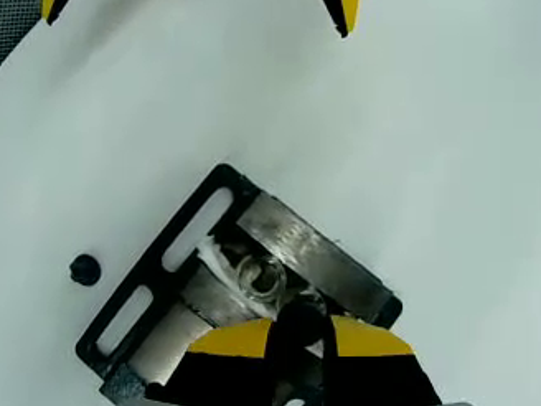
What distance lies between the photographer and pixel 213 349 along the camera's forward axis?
0.284 ft

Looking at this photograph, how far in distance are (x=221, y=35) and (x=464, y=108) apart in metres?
0.175

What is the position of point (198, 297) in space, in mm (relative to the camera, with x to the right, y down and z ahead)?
(-32, 42, 149)

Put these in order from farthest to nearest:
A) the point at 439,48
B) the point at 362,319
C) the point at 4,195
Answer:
the point at 439,48, the point at 4,195, the point at 362,319

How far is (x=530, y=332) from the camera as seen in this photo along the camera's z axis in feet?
0.677

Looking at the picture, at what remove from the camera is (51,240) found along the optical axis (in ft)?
0.615

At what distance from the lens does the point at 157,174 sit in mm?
195

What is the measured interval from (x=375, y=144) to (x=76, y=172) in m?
0.185

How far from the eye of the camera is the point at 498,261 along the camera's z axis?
208mm

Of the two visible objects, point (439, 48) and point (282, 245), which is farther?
point (439, 48)

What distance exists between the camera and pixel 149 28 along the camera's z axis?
20.0cm

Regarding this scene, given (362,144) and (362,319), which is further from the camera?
(362,144)

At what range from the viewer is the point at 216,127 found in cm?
19.9

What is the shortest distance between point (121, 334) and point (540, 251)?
0.978ft

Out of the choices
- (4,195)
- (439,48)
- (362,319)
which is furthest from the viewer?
(439,48)

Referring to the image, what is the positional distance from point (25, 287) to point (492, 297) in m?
0.314

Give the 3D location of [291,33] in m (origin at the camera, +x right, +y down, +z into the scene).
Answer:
(0.013, -0.109, 0.207)

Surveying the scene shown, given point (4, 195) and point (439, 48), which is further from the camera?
point (439, 48)

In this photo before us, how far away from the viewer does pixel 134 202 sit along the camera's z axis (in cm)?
19.3

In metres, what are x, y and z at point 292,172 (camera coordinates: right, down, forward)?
(0.013, -0.017, 0.201)

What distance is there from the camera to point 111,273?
189mm

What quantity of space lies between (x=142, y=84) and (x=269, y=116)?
8.2 centimetres
